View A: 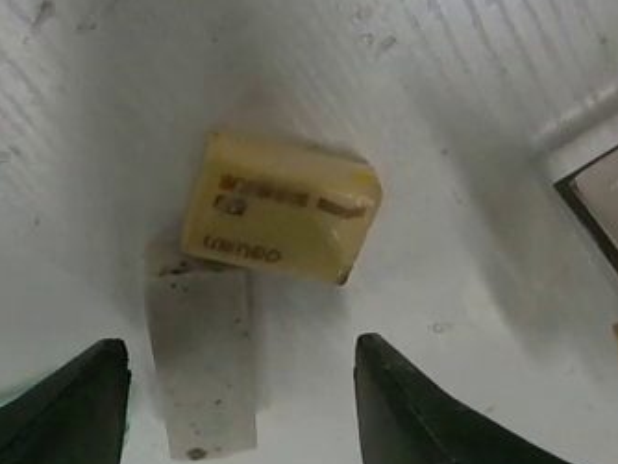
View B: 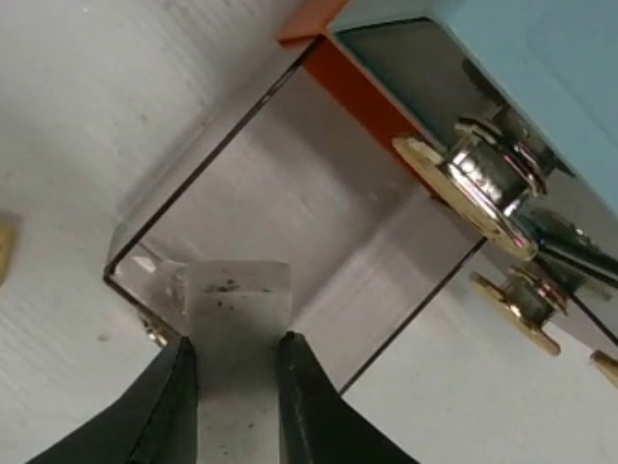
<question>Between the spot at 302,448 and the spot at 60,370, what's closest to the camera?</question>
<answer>The closer one is the spot at 302,448.</answer>
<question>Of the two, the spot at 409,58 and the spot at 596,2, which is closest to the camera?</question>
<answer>The spot at 596,2 is closer to the camera.</answer>
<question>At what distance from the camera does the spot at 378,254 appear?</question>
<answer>I'd estimate 285 mm.</answer>
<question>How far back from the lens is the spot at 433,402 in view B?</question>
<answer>About 305 mm from the camera.</answer>
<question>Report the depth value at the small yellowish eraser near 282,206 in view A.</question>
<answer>Roughly 128 mm.</answer>
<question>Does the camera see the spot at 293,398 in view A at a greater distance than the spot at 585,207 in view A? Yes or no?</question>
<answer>yes</answer>
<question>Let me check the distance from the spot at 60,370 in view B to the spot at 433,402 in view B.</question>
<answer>Looks like 151 mm.</answer>
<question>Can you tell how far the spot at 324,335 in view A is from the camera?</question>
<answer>I'd estimate 164 mm.</answer>
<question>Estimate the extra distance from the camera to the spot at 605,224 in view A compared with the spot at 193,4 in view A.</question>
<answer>Around 35 mm, I think.</answer>
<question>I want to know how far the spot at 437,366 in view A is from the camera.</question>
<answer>Close to 174 mm.</answer>
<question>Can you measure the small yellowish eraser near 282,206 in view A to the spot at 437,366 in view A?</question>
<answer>Estimated: 68 mm.</answer>
